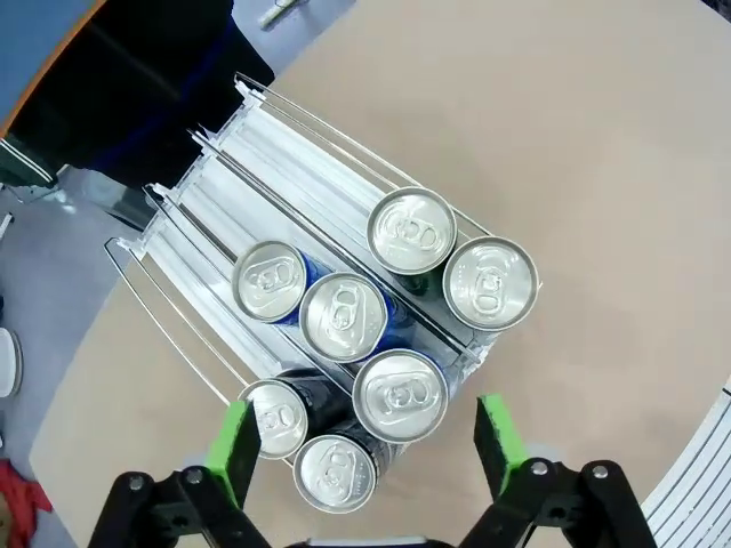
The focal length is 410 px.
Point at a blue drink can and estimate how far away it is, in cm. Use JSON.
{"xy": [272, 276], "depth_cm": 24.7}
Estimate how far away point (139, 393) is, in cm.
41.5
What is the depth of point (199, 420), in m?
0.392
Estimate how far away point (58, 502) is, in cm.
42.5
